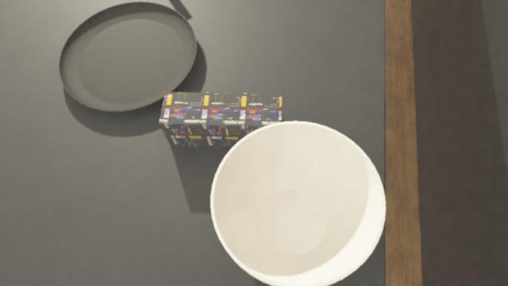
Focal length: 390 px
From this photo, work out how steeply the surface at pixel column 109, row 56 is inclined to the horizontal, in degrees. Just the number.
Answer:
0
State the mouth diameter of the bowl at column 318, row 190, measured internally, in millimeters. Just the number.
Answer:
182
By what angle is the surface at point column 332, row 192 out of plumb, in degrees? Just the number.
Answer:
44
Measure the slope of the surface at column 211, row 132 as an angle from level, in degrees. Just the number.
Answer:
90
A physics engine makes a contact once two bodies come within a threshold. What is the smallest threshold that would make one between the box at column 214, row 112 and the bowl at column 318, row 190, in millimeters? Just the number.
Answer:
16
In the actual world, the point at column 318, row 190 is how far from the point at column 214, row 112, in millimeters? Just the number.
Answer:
173
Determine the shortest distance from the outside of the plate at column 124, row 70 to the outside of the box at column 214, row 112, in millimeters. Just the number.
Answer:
24
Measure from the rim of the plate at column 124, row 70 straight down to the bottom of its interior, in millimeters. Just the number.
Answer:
18
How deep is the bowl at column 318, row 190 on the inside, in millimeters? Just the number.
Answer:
98
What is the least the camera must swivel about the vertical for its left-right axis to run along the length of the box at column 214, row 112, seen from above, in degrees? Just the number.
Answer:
3
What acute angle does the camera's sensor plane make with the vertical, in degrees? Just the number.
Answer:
63
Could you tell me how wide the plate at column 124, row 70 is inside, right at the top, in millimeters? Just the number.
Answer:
219
